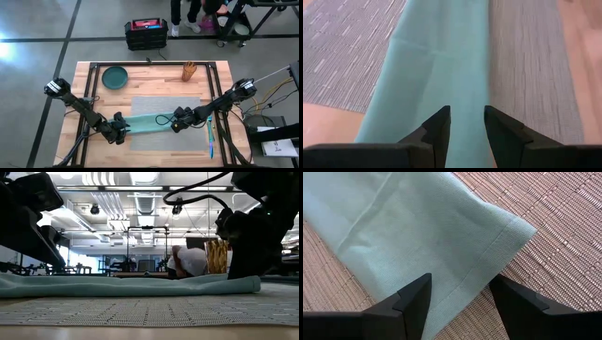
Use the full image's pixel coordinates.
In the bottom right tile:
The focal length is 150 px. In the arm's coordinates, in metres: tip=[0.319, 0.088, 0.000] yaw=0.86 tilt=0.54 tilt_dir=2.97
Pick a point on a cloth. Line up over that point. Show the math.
Cloth: pixel (434, 242)
Where the gripper would land: (468, 282)
Gap right in the image ≈ -0.028 m
Gap up in the image ≈ 0.031 m
Image right, in the arm's axes = (cos(yaw), sin(yaw)) = (cos(0.86), sin(0.86)) = (0.652, 0.758)
Image up, in the arm's axes = (-sin(yaw), cos(yaw)) = (-0.758, 0.652)
Move = gap right · image right + gap up · image up = -0.028 · (0.652, 0.758) + 0.031 · (-0.758, 0.652) = (-0.042, -0.001) m
Target = tip + move = (0.319, 0.088) + (-0.042, -0.001) = (0.277, 0.087) m
Length of the move = √((-0.042)² + (-0.001)²) = 0.042 m
Lined up before the move (within 0.02 m)? 0.042 ≥ 0.02, so no
